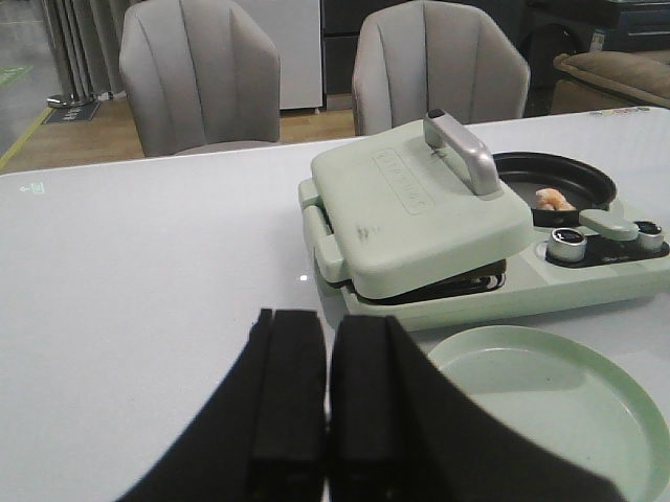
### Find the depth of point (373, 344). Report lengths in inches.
3.9 inches

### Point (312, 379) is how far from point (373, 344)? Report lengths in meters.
0.017 meters

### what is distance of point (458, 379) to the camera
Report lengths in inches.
17.2 inches

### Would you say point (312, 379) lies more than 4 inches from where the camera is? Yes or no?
No

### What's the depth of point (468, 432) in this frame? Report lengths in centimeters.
6.9 centimeters

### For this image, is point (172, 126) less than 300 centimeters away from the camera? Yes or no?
Yes

